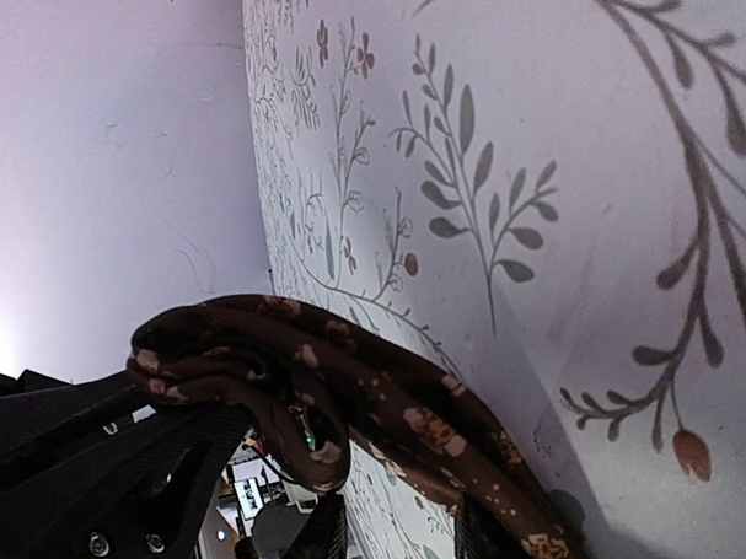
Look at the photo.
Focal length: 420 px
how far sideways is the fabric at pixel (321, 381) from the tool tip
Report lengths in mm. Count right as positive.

-15

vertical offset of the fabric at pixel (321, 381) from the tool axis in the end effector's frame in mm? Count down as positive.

-38

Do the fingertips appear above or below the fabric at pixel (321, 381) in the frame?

below

